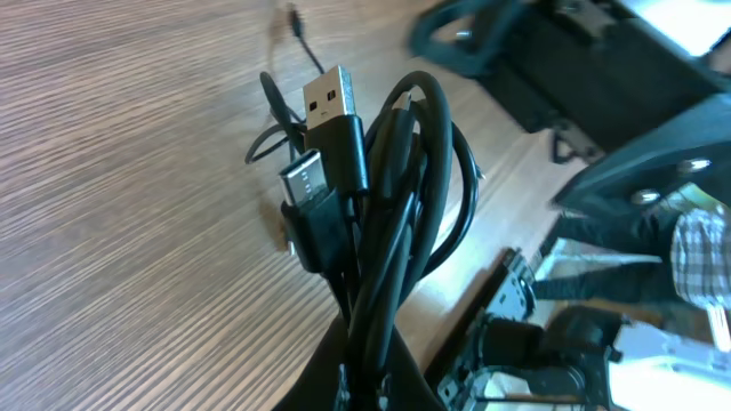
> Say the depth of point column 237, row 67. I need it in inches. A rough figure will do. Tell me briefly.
It's about 11 inches away.
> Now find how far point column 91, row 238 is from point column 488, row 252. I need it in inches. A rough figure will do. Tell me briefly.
17 inches or so.
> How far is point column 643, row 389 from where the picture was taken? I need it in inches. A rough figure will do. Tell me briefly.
It's 12 inches away.
